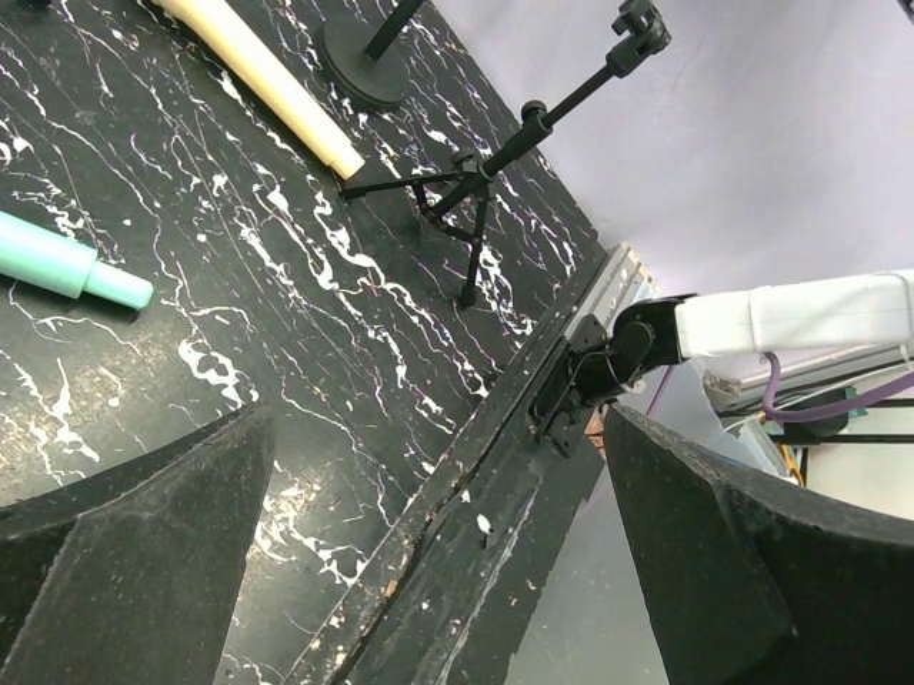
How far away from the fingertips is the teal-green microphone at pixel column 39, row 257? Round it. Close to 29 cm.
